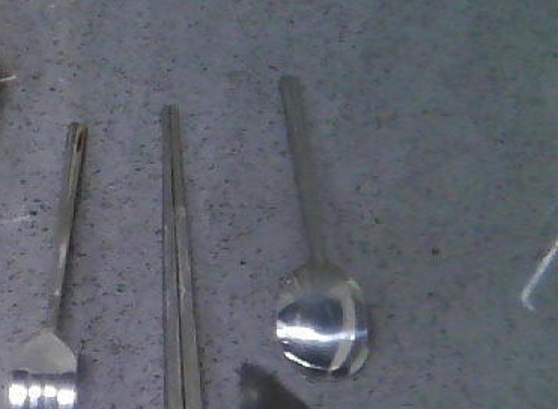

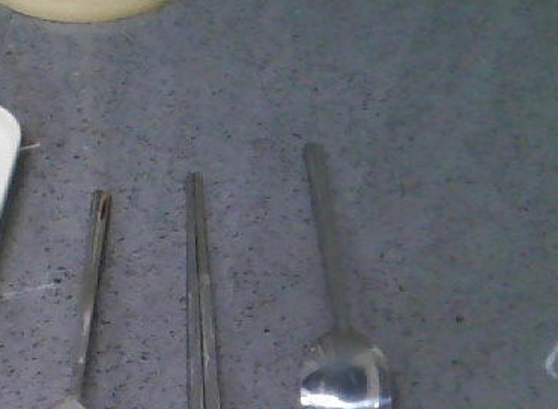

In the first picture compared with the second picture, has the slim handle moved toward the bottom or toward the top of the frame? toward the top
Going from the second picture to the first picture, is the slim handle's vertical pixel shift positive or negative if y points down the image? negative
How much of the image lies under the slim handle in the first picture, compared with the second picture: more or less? more
